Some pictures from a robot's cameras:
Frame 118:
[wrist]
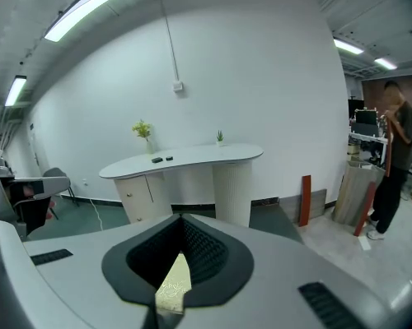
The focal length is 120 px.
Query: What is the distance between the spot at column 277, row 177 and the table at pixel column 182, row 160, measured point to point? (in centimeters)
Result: 108.1
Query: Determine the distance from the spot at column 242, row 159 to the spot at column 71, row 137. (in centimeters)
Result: 223.8
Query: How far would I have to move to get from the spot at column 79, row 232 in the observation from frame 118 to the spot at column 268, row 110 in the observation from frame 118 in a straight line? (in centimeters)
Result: 254.9
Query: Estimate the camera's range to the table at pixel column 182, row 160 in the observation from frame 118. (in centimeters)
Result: 78.8
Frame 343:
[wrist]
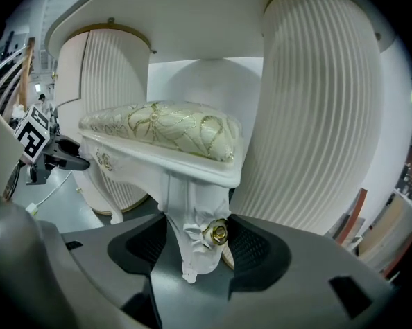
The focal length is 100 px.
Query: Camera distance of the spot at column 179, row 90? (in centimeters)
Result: 50.0
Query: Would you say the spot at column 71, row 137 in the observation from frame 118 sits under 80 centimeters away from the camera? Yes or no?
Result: No.
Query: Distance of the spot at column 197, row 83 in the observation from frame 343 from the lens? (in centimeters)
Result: 48.5
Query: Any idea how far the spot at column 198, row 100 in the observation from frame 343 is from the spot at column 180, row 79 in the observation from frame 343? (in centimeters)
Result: 16.2
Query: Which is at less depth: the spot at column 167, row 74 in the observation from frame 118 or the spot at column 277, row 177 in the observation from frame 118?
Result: spot at column 167, row 74 in the observation from frame 118
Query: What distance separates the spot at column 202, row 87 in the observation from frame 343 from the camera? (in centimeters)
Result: 49.2
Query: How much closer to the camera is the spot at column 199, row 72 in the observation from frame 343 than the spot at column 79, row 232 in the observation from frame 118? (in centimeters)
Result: 51.5
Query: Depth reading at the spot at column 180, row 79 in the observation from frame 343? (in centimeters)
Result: 47.2
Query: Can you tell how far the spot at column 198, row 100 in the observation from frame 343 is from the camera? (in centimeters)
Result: 52.9
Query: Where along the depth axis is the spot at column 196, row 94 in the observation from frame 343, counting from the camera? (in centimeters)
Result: 51.8
